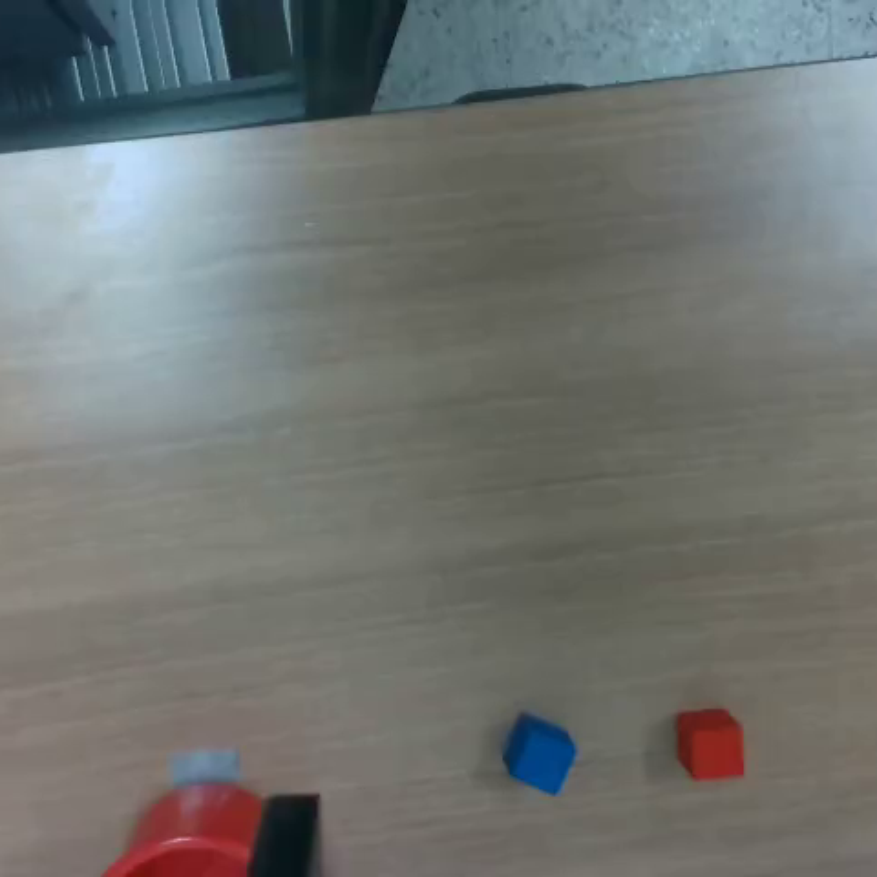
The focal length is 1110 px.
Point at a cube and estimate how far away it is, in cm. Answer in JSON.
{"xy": [539, 750], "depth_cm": 53.8}
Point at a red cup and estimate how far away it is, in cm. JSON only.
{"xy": [198, 832], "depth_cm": 48.7}
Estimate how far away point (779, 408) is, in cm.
55.1
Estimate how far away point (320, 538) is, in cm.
54.0
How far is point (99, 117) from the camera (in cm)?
102.1
